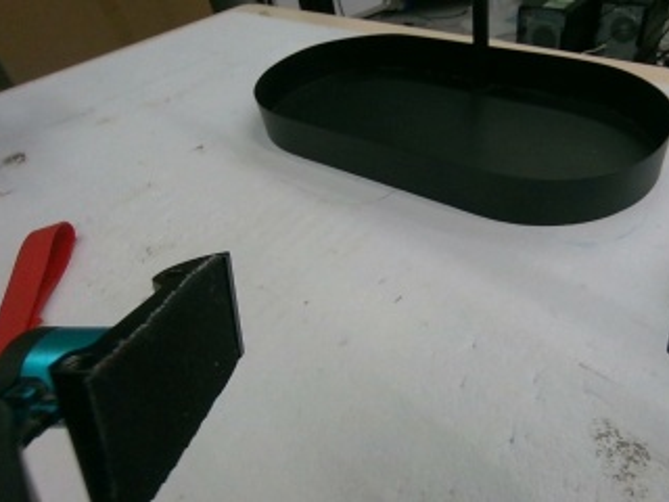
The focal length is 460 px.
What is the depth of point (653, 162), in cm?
23.3
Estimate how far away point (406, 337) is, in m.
0.20
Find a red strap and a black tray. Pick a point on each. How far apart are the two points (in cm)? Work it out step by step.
Red strap: pixel (47, 247), depth ≈ 24.9 cm
Black tray: pixel (521, 134), depth ≈ 30.9 cm
Difference across the image ≈ 28.7 cm
Depth difference = 30.9 - 24.9 = 6.0 cm
Total distance = √(difference across the image² + depth difference²) = √(28.7² + 6.0²) = 29.3 cm
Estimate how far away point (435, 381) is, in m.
0.18
